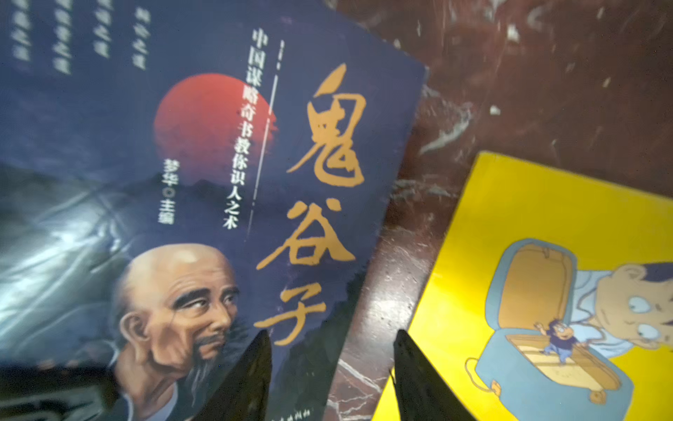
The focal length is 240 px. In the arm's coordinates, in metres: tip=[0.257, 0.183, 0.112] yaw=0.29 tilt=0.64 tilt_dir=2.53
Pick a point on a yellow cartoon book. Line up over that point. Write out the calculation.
Yellow cartoon book: at (541, 328)
Spot straight below the gripper: (381, 283)
Error right in the image ≈ 0.091 m
Error up in the image ≈ -0.009 m
Image right, in the arm's axes = (cos(yaw), sin(yaw)) = (cos(0.29), sin(0.29)) = (0.958, 0.286)
Image up, in the arm's axes = (-sin(yaw), cos(yaw)) = (-0.286, 0.958)
Move = error right * image right + error up * image up = 0.091 * (0.958, 0.286) + (-0.009) * (-0.286, 0.958) = (0.090, 0.017) m
New position = tip + move = (0.257, 0.183) + (0.090, 0.017) = (0.347, 0.200) m
Length of the move = sqrt(0.090^2 + 0.017^2) = 0.092 m
Lined up before moving (within 0.02 m)? 0.092 >= 0.02, so no
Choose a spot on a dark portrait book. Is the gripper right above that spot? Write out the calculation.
Dark portrait book: at (204, 129)
Spot straight below the gripper: (381, 283)
Error right in the image ≈ -0.036 m
Error up in the image ≈ 0.075 m
Image right, in the arm's axes = (cos(yaw), sin(yaw)) = (cos(0.29), sin(0.29)) = (0.958, 0.286)
Image up, in the arm's axes = (-sin(yaw), cos(yaw)) = (-0.286, 0.958)
Move = error right * image right + error up * image up = -0.036 * (0.958, 0.286) + 0.075 * (-0.286, 0.958) = (-0.056, 0.062) m
New position = tip + move = (0.257, 0.183) + (-0.056, 0.062) = (0.201, 0.245) m
Length of the move = sqrt((-0.056)^2 + 0.062^2) = 0.084 m
Lined up (within 0.02 m)? 0.084 >= 0.02, so no
